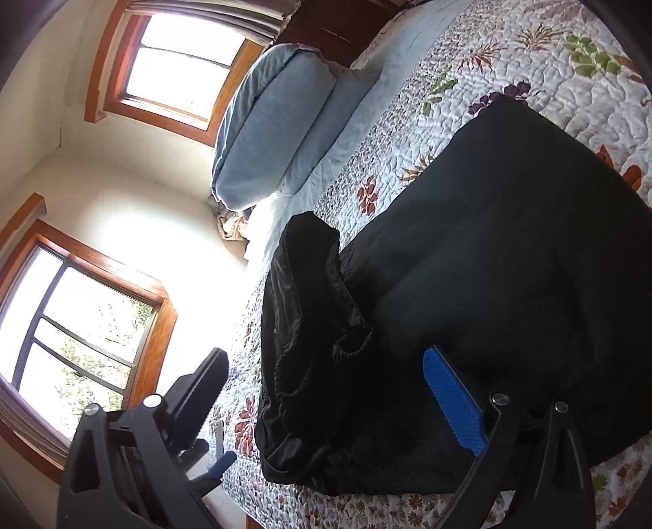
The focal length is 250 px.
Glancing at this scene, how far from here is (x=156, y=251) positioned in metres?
1.73

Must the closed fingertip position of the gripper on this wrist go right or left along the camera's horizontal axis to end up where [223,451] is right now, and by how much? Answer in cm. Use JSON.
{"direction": "left", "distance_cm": 29.6}

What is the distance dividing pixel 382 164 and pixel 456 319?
367 millimetres

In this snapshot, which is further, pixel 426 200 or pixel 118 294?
pixel 118 294

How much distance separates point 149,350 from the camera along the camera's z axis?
1332 millimetres

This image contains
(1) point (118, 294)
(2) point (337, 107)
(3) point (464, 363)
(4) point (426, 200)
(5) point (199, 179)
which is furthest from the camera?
(5) point (199, 179)

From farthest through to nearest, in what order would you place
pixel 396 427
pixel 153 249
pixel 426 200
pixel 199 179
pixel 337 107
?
pixel 199 179 > pixel 153 249 > pixel 337 107 > pixel 426 200 > pixel 396 427

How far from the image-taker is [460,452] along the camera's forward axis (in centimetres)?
8.0

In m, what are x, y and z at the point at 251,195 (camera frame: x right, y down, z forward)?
(-0.298, -0.337, 0.949)

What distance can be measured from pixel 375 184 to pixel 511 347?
1.244 feet

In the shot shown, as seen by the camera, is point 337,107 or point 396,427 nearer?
point 396,427

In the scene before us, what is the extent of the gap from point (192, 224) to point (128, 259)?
2.361ft

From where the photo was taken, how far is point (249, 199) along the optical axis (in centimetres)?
96.5

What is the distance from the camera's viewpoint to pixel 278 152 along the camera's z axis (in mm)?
819

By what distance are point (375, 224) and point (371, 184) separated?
24.9cm

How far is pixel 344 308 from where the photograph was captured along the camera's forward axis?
0.16 m

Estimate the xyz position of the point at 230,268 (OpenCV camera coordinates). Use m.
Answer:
(-0.830, -0.081, 2.084)

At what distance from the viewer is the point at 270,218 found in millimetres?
1228

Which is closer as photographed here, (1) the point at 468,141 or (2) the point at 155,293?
(1) the point at 468,141

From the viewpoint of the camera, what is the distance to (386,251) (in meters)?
0.17

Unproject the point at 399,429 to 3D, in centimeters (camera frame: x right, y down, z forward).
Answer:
(4.1, 8.4, 11.6)

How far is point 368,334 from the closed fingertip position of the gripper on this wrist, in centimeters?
2.6

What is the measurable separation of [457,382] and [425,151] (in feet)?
0.99

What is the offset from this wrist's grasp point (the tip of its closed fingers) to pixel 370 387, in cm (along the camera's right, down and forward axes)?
(2.6, 3.0, 1.1)

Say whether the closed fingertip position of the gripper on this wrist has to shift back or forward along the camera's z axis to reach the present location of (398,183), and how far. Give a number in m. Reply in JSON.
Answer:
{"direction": "forward", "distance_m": 0.206}

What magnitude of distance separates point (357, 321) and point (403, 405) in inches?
2.22

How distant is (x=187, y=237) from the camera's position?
198.5 cm
